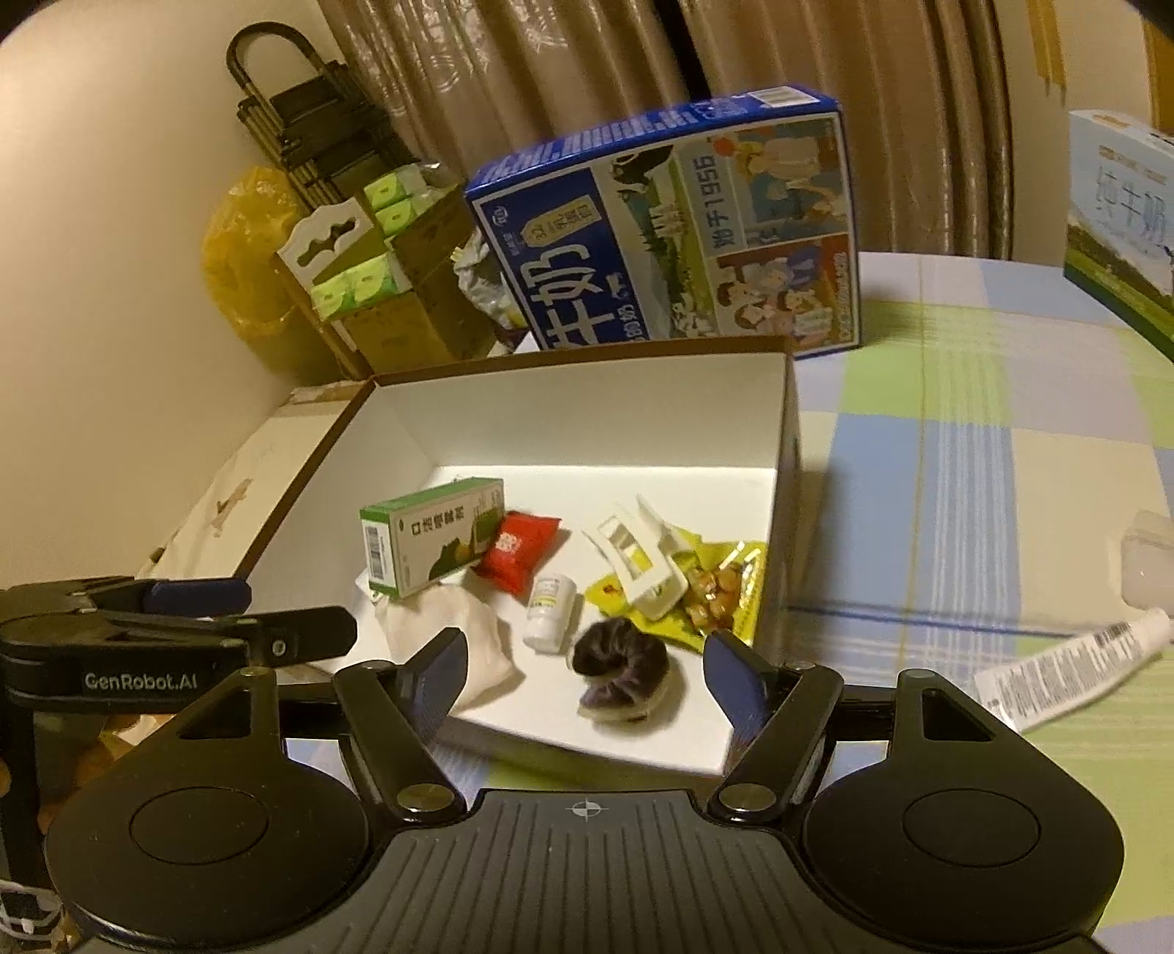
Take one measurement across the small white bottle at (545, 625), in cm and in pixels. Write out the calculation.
Actual size ~ 5.2 cm
Endpoints: (539, 653), (558, 575)
Size in the image = sqrt((558 - 539)**2 + (653 - 575)**2) = 80 px
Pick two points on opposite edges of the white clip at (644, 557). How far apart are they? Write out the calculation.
Actual size ~ 4.7 cm
Endpoints: (618, 578), (677, 531)
Size in the image = sqrt((677 - 618)**2 + (578 - 531)**2) = 75 px
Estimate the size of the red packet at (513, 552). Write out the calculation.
Actual size ~ 5.8 cm
Endpoints: (496, 586), (534, 516)
Size in the image = sqrt((534 - 496)**2 + (586 - 516)**2) = 80 px
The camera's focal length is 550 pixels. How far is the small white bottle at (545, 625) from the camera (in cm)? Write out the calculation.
Depth = focal length * actual size / size in the image = 550 * 5.2 / 80 = 35.8 cm
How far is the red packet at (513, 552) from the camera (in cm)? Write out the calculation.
Depth = focal length * actual size / size in the image = 550 * 5.8 / 80 = 39.9 cm
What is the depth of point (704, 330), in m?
0.428
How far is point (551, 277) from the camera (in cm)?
39.5
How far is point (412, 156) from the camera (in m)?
1.606
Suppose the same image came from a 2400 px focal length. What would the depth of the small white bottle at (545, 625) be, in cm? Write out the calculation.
Depth = focal length * actual size / size in the image = 2400 * 5.2 / 80 = 156.0 cm
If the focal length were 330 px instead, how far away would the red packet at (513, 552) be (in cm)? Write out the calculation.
Depth = focal length * actual size / size in the image = 330 * 5.8 / 80 = 23.9 cm
